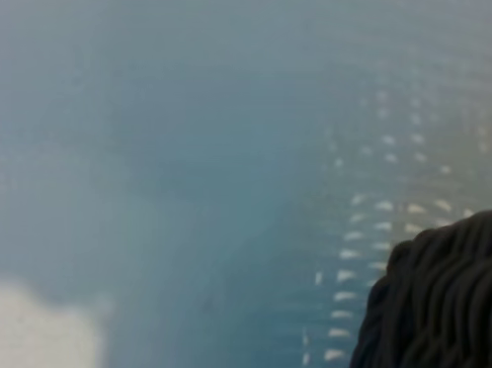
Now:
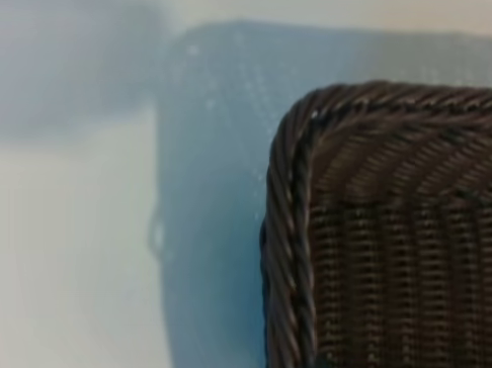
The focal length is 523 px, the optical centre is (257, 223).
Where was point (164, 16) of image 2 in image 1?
out of view
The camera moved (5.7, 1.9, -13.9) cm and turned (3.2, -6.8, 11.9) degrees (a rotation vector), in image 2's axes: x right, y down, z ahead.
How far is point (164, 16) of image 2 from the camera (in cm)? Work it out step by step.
Same point in image 1: out of view, so can't triangulate
Estimated depth ≈ 45.0 cm
